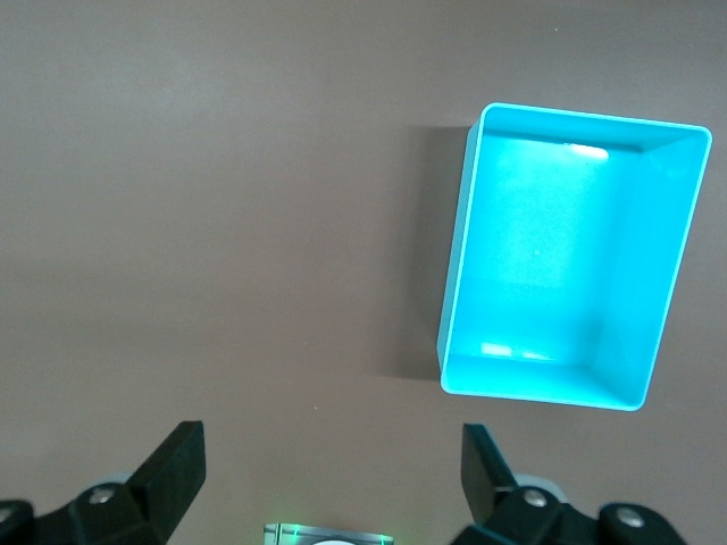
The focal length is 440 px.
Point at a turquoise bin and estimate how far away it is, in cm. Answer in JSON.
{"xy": [576, 204], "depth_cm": 55.8}
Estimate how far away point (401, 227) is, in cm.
56.8
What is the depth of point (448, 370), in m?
0.548
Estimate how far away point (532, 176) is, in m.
0.552
